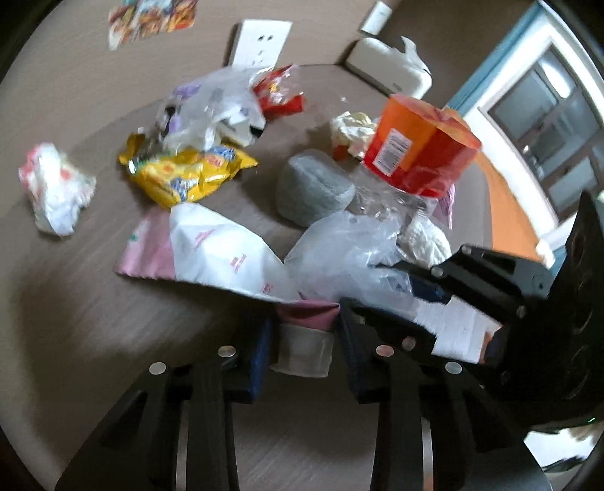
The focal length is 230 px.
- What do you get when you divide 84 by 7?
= Dividing 84 by 7 gives 12.
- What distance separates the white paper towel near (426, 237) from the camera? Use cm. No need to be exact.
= 16
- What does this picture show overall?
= A black robotic gripper is holding a piece of packaging above a grayish-brown tabletop strewn with crumpled wrappers, plastic and other litter.
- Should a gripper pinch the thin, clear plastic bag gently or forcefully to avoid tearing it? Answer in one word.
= Gently
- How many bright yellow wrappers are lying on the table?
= Just one
